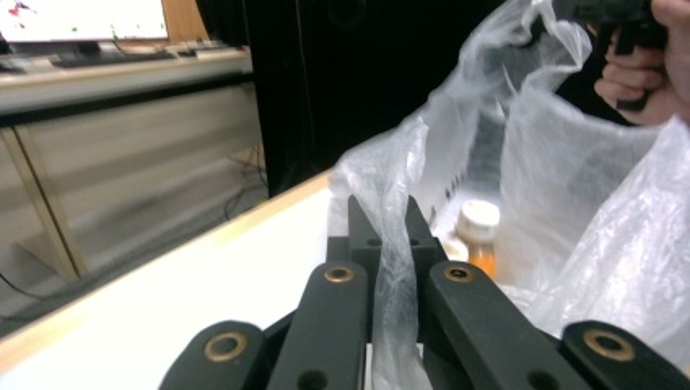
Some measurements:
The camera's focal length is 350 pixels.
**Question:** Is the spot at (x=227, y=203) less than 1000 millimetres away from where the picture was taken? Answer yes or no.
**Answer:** no

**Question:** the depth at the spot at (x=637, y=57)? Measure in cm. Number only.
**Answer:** 32.7

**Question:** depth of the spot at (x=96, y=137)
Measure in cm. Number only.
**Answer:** 131.0

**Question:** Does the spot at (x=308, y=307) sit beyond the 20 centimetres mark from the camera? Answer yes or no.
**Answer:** no

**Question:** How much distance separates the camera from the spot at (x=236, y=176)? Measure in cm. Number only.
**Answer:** 218.8

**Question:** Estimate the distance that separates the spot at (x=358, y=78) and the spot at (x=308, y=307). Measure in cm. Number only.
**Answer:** 140.1

